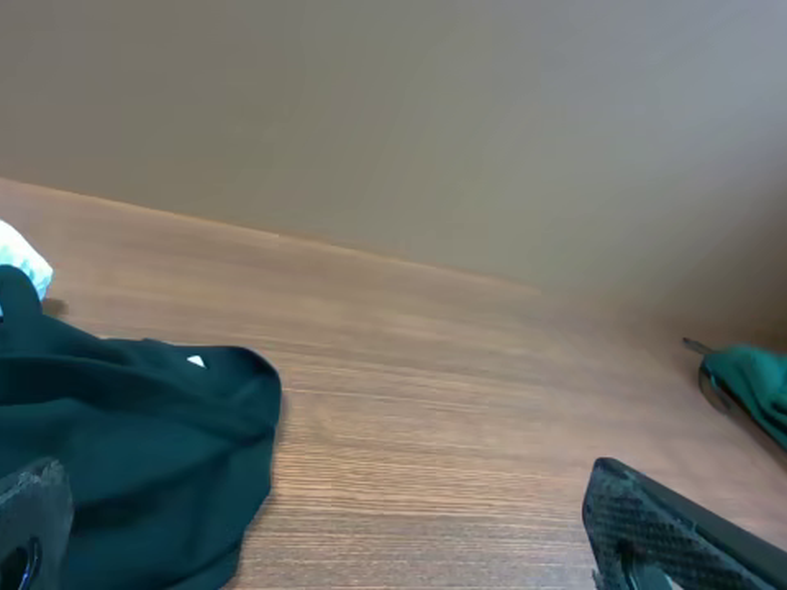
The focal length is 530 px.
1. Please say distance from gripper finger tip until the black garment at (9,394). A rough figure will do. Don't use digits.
seventeen centimetres
